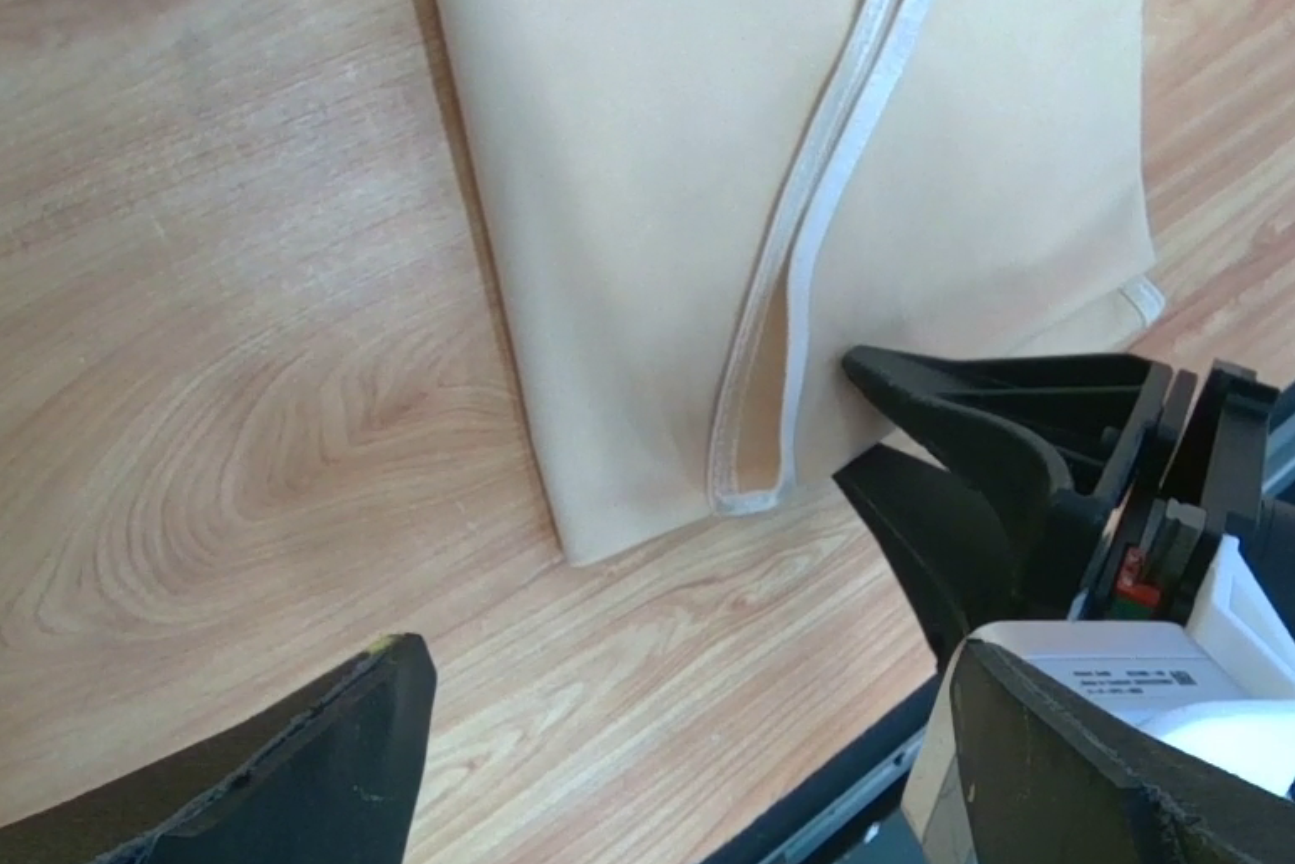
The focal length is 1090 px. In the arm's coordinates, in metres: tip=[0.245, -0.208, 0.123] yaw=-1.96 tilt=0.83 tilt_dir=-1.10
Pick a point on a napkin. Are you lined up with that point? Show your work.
Napkin: at (624, 343)
Spot straight below the gripper: (387, 490)
Gap right in the image: about 0.060 m
Gap up in the image: about 0.029 m
Image right, in the arm's axes = (cos(yaw), sin(yaw)) = (cos(-1.96), sin(-1.96)) = (-0.379, -0.925)
Image up, in the arm's axes = (-sin(yaw), cos(yaw)) = (0.925, -0.379)
Move = gap right * image right + gap up * image up = 0.060 * (-0.379, -0.925) + 0.029 * (0.925, -0.379) = (0.004, -0.066) m
Goal = tip + move = (0.245, -0.208) + (0.004, -0.066) = (0.249, -0.274) m
Distance to move = sqrt(0.004^2 + (-0.066)^2) = 0.066 m
Lined up (within 0.02 m)? 0.066 >= 0.02, so no
